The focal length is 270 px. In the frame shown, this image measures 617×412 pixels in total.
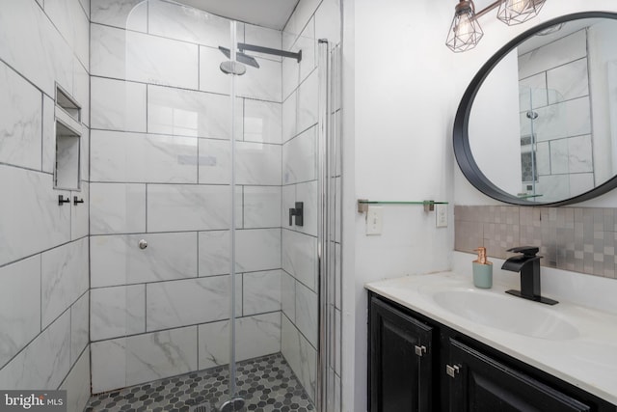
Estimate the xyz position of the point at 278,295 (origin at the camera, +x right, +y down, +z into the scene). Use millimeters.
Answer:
(-150, 442, 1310)

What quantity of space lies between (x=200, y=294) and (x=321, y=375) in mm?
708

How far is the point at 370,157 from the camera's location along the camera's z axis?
118cm

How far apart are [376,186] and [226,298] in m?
0.89

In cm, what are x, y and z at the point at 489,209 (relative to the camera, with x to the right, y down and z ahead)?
(83, 2, 122)

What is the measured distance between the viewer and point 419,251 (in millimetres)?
1286

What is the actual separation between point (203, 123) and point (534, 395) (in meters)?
1.46

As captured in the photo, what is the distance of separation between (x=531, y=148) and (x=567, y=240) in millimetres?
395

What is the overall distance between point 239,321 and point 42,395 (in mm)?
731

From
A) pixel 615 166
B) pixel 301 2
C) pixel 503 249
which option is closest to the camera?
pixel 615 166

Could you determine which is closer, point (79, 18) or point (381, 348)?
point (381, 348)

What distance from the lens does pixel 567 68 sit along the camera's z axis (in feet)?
3.31

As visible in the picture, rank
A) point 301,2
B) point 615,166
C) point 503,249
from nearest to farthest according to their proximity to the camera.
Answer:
point 615,166, point 503,249, point 301,2

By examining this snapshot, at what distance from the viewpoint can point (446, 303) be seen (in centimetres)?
107

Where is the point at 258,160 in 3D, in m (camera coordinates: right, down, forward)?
(-0.24, -0.21, 1.26)

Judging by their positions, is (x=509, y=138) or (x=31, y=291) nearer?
(x=31, y=291)

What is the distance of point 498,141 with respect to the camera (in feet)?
4.02

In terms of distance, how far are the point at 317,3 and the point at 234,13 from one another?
569 millimetres

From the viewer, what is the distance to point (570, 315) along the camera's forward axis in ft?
2.76

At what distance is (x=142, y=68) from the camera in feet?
4.18

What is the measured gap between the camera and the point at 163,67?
1.27m

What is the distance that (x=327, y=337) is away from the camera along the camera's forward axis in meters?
1.27
